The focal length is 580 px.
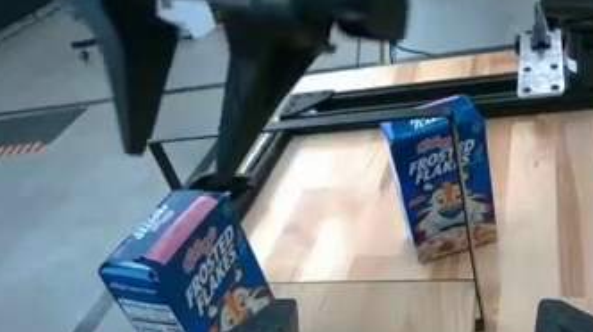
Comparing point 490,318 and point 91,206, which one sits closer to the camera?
point 490,318

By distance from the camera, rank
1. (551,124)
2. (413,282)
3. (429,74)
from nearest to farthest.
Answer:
(413,282) → (551,124) → (429,74)

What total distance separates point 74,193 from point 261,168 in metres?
2.413

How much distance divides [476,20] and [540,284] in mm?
3132

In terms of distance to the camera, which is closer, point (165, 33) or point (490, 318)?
point (165, 33)

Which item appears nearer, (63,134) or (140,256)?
(140,256)

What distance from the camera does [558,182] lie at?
0.517 metres

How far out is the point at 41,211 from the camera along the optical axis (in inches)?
110.23

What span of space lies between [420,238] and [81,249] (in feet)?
7.229

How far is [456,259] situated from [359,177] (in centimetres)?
17.6

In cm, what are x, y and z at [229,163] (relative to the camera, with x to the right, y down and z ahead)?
(-3.0, -0.1, 27.8)

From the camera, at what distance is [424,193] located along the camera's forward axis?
447 mm

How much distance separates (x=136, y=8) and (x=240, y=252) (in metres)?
0.148

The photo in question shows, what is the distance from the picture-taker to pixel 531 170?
0.545 meters

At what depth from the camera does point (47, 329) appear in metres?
2.049

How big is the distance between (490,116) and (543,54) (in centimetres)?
11.8

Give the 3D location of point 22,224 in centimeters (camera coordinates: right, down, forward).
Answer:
(-122.7, 27.1, 275.4)

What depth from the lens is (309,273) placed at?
0.513m

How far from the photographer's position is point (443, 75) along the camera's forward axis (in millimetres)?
756

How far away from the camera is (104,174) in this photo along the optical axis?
2942mm

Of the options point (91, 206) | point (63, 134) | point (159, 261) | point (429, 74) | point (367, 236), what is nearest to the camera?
point (159, 261)

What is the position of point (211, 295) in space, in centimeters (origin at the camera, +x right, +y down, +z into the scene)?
(-4.8, 7.5, 33.6)

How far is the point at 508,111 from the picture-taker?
25.20 inches
